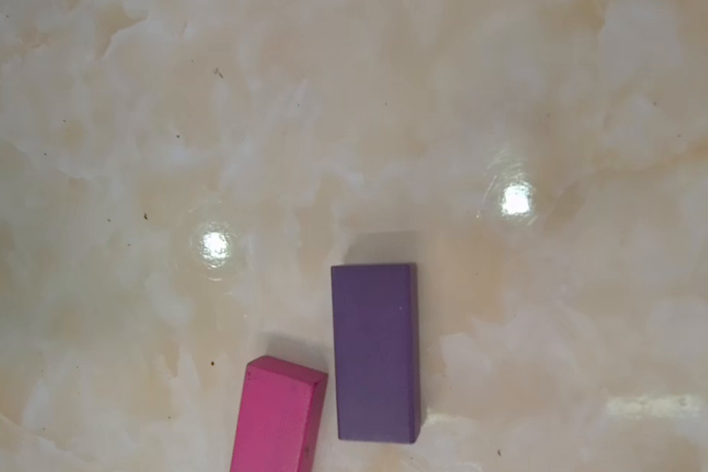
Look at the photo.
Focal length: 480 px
How wide does the purple block at (373,289) measure? 3.0cm.
how far away is the magenta block at (282,388) from the camera in this shot 18.3cm.
